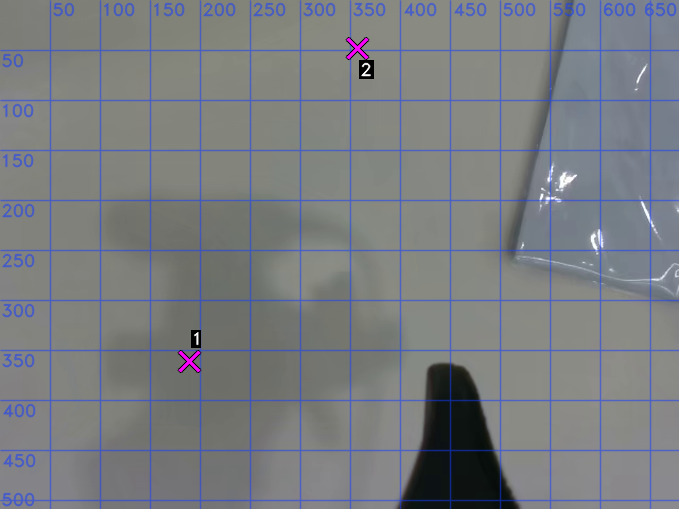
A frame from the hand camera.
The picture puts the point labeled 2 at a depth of 0.356 metres.
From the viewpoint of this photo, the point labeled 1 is 0.341 metres away.
